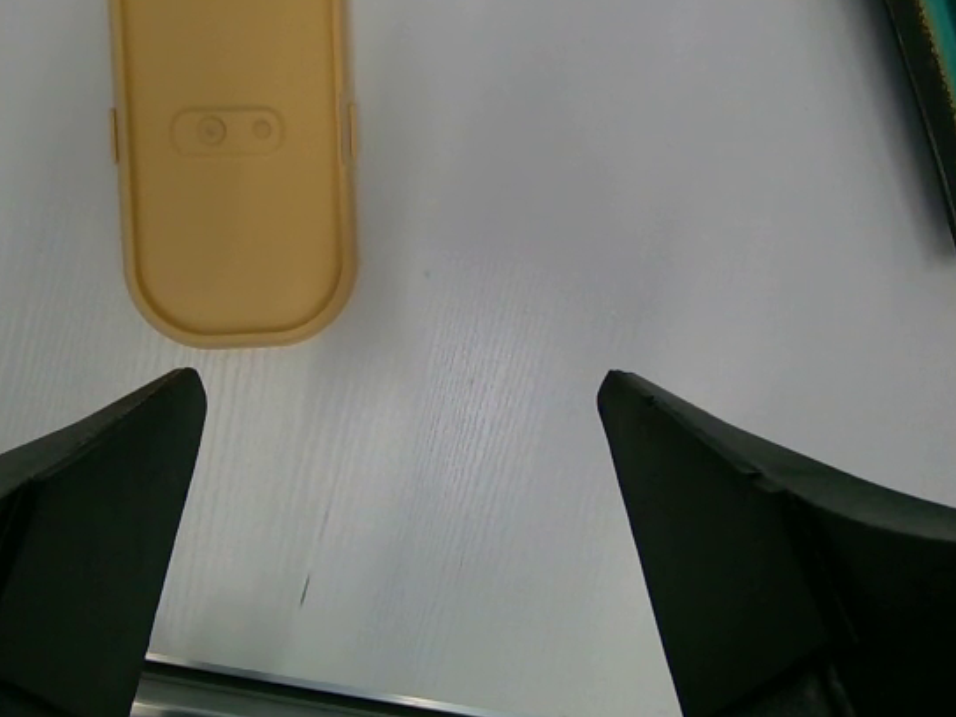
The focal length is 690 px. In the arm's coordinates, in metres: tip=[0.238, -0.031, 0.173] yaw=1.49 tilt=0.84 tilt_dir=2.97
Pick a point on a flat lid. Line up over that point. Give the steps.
Flat lid: at (229, 129)
Where the gripper would land: (375, 336)
Offset right in the picture: about -0.063 m
Offset up in the picture: about 0.090 m
Picture right, in the arm's axes = (cos(yaw), sin(yaw)) = (cos(1.49), sin(1.49)) = (0.081, 0.997)
Picture up, in the arm's axes = (-sin(yaw), cos(yaw)) = (-0.997, 0.081)
Move = offset right * picture right + offset up * picture up = -0.063 * (0.081, 0.997) + 0.090 * (-0.997, 0.081) = (-0.095, -0.056) m
Target = tip + move = (0.238, -0.031) + (-0.095, -0.056) = (0.143, -0.087) m
Distance to move = sqrt((-0.095)^2 + (-0.056)^2) = 0.110 m
Lined up already (within 0.02 m)? 0.110 >= 0.02, so no
